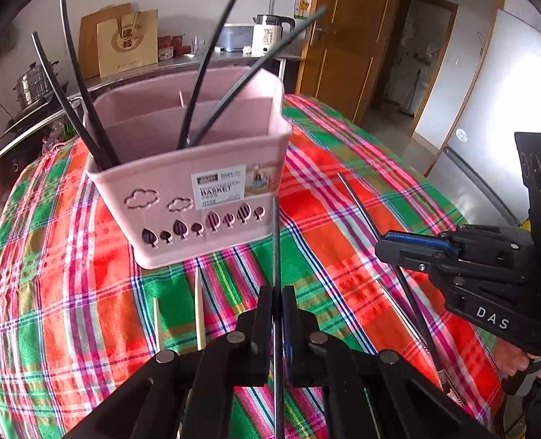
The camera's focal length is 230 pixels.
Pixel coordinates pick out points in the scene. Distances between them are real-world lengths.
Operator: Estimate the distance that separates the spot at pixel x=106, y=151 and the spot at pixel x=332, y=111.
Robot: 48.9 cm
Operator: What distance separates the spot at pixel x=341, y=318 from the spot at pixel x=264, y=257?
Robot: 8.9 cm
Operator: Nearer to camera: the spot at pixel x=169, y=280, or the spot at pixel x=106, y=151?
Robot: The spot at pixel x=106, y=151
Operator: The spot at pixel x=264, y=257 and the spot at pixel x=267, y=145: which one is nearer to the camera?
Robot: The spot at pixel x=267, y=145
Operator: How far is the spot at pixel x=341, y=318 from me, looking through this camera?
Robot: 17.6 cm
Operator: depth of the spot at pixel x=332, y=111
Robot: 48.7 cm
Operator: How far does the spot at pixel x=206, y=252 lie from the point of view of this shot?
Robot: 20.7 cm
